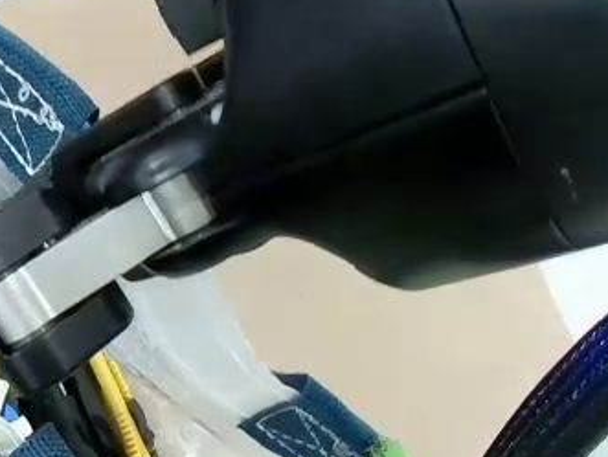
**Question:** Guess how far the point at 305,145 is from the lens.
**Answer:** The point at 305,145 sits about 9.1 centimetres away.

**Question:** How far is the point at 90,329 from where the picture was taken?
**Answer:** 10.5 centimetres, roughly.

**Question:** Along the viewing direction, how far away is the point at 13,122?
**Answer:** Its depth is about 15.8 centimetres.

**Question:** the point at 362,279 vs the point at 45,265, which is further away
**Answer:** It's the point at 362,279.

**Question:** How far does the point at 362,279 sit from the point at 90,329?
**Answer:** approx 45.9 centimetres

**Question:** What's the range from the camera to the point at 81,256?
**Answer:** 10.1 centimetres, roughly.

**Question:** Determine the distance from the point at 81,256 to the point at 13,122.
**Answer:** Roughly 7.5 centimetres in a straight line.

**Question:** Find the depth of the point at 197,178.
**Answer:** Around 10.2 centimetres.

